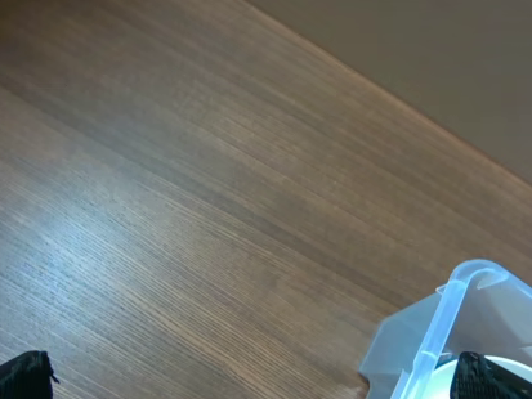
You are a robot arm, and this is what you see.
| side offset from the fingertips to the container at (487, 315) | 18.4 centimetres to the right. |
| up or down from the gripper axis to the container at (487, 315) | Down. |
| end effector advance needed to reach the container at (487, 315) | 19.4 centimetres. |
